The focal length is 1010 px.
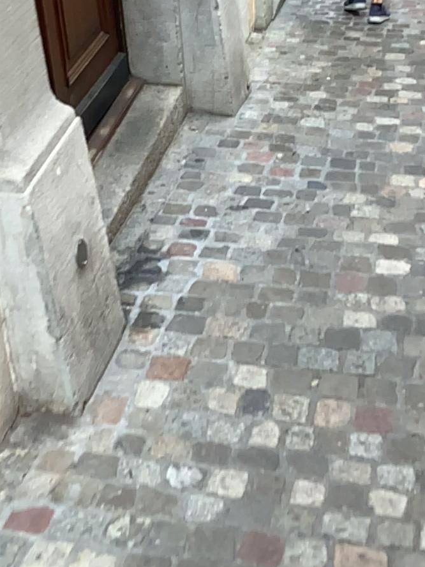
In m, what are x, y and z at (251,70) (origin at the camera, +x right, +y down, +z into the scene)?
(0.18, -0.99, 4.67)

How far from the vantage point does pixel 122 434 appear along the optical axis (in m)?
2.43

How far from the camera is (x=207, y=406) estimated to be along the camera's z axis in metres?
2.52

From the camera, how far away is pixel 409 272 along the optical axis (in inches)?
120

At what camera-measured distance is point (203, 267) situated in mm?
3108

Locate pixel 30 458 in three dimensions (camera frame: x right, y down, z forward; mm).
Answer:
(-412, 393, 2356)

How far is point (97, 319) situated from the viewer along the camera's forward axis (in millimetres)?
2566

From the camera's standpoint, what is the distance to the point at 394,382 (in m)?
2.58

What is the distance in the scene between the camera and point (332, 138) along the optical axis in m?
3.97

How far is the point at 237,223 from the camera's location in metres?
3.34

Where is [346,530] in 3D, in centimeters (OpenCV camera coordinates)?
(27, 50, 214)

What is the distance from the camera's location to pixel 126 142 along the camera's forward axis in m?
3.69
